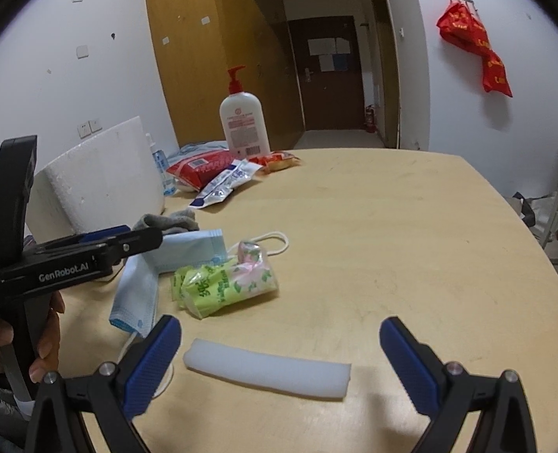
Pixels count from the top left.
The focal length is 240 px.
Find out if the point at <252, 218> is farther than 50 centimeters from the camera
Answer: No.
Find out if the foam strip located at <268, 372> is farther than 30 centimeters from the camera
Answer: No.
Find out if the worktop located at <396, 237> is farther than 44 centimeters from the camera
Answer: No.
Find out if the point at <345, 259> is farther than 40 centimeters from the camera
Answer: No.
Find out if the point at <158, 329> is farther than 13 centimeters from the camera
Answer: No.
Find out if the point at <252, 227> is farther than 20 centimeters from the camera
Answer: Yes.
